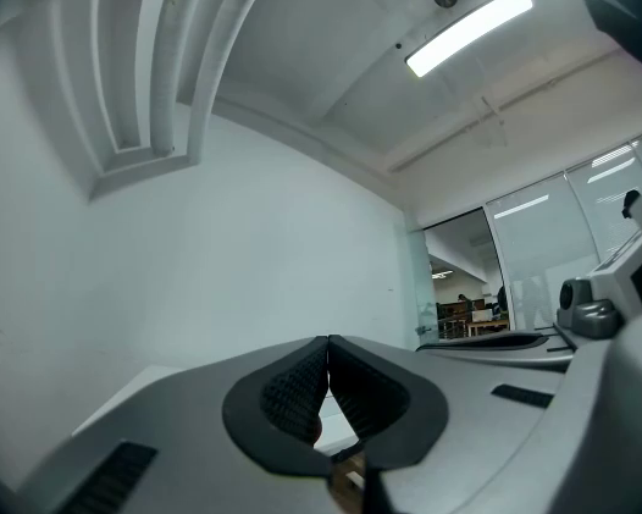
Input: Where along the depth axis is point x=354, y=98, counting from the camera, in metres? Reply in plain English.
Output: The estimated depth of point x=354, y=98 from the camera is 1.695 metres.
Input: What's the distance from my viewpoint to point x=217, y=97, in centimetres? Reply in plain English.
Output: Point x=217, y=97 has a depth from the camera of 109.1 centimetres.
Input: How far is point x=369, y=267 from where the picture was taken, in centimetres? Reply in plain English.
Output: The camera is separated from point x=369, y=267 by 150.9 centimetres.
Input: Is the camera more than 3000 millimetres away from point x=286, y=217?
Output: No
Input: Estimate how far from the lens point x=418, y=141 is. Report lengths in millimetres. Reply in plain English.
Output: The camera sees point x=418, y=141 at a depth of 2149 millimetres.
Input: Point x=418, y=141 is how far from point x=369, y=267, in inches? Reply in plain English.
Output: Between point x=369, y=267 and point x=418, y=141, the distance is 82.6 inches.
